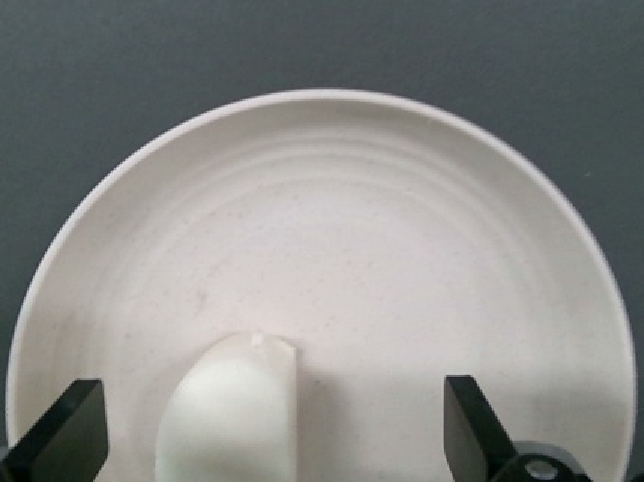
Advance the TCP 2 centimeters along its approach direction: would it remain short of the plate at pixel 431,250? Yes.
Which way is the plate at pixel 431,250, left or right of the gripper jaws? right
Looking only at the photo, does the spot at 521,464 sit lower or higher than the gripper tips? Lower.
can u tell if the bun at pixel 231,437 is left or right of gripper left
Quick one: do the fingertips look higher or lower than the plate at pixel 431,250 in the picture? Lower.
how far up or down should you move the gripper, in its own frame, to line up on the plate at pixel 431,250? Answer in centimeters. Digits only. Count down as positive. -4
